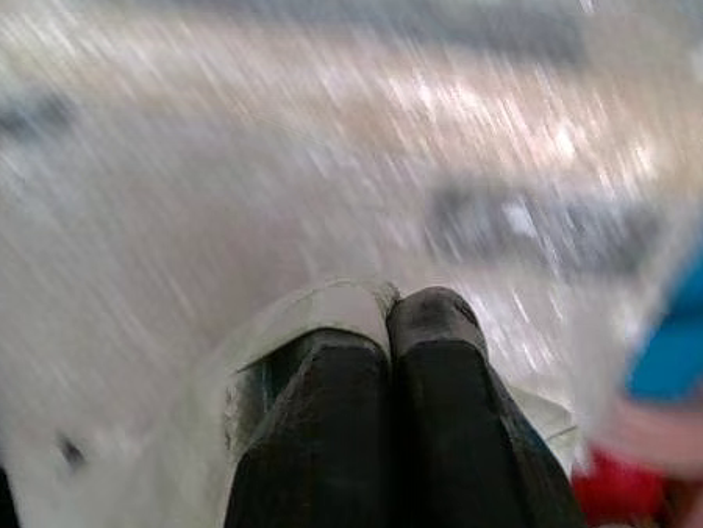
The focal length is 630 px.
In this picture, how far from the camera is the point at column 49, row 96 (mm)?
About 357 millimetres.
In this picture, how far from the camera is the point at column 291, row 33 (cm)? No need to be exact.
About 35 centimetres.
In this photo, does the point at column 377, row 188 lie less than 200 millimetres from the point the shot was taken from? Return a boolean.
False
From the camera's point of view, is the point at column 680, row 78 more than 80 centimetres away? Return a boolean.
False
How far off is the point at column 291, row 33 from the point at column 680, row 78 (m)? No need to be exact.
They're about 0.22 metres apart.
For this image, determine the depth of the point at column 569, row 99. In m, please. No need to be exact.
Roughly 0.36 metres from the viewpoint.
